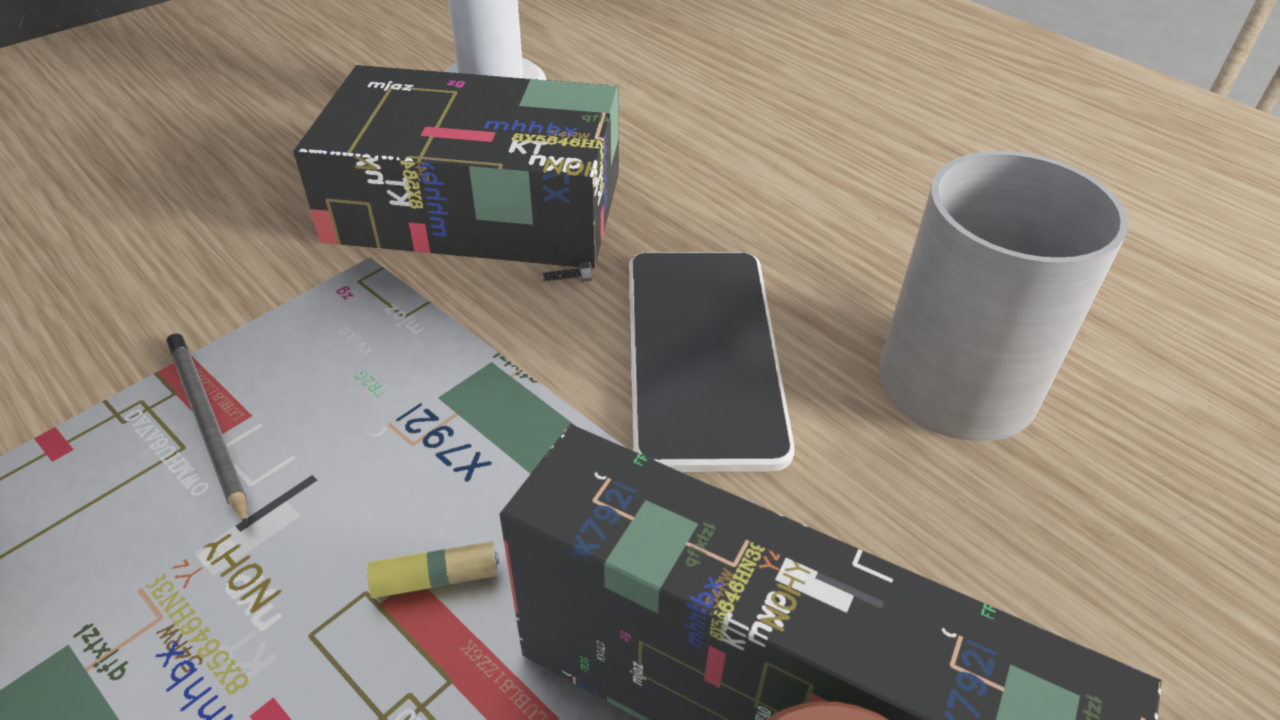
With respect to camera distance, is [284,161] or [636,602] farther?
[284,161]

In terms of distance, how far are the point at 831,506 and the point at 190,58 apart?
0.584 m

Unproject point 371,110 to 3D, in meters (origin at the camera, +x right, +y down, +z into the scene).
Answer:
(-0.151, -0.141, 0.506)

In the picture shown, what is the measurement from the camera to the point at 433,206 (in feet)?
1.612

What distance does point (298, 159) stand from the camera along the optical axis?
48.0cm

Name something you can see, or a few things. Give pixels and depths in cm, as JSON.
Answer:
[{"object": "battery", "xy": [432, 569], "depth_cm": 35.5}, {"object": "box", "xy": [464, 165], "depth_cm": 47.0}]

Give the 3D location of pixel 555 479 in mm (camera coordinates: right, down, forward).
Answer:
(-27, 38, 286)

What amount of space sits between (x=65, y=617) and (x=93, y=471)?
0.074 m

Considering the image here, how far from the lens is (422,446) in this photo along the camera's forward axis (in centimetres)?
41.6

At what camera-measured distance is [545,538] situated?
27.3 cm

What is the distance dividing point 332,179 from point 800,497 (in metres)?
0.299

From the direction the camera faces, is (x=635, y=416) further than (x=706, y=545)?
Yes

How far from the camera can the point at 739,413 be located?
423 millimetres

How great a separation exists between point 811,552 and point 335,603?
19.9cm

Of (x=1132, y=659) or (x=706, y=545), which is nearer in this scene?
(x=706, y=545)

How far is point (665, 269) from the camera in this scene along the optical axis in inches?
19.54

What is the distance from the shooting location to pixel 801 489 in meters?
0.403

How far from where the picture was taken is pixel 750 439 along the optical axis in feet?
1.350
